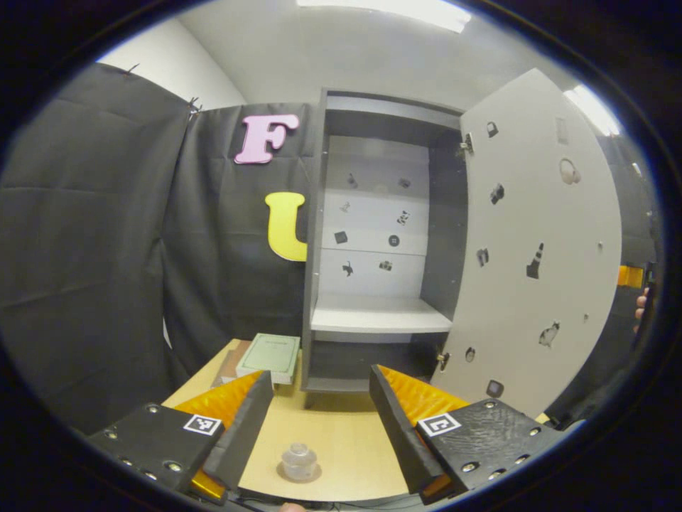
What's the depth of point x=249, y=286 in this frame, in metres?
Roughly 0.893 m.
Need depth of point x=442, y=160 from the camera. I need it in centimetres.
Roughly 62.2 cm.
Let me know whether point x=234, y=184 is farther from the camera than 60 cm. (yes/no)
Yes.
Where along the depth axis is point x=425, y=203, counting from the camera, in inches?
Roughly 29.7 in.
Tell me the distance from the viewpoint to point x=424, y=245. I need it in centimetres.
Roughly 76.4 cm.
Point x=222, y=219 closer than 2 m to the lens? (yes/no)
Yes.
